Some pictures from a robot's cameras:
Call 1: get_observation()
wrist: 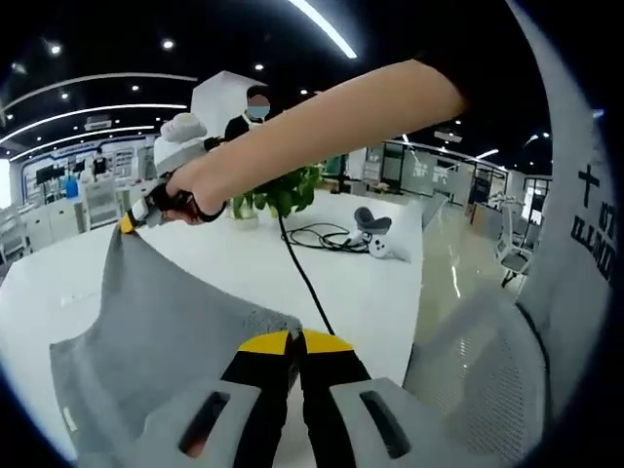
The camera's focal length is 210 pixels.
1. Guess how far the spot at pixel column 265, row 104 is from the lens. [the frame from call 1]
148.2 centimeters
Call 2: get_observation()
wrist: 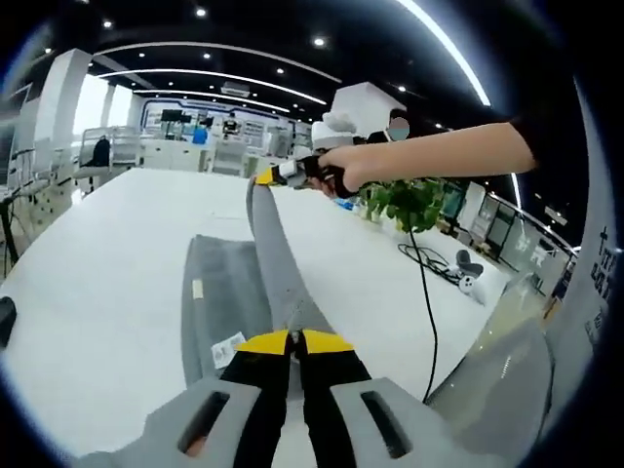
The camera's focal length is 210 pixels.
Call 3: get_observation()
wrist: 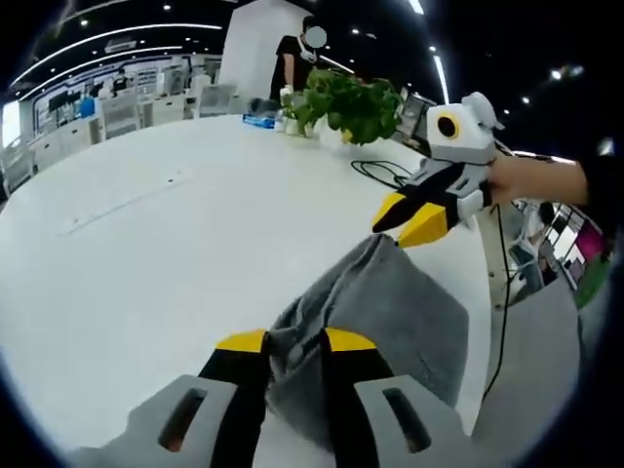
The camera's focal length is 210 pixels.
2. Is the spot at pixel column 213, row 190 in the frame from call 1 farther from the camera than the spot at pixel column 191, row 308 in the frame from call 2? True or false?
false
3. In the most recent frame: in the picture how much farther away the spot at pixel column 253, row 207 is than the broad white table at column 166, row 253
10.4 centimeters
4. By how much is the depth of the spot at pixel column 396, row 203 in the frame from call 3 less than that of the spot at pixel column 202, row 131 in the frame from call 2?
262.7 centimeters
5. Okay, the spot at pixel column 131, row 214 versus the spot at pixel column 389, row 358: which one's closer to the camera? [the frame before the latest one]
the spot at pixel column 389, row 358
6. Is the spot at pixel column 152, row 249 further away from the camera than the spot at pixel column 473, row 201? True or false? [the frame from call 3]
true
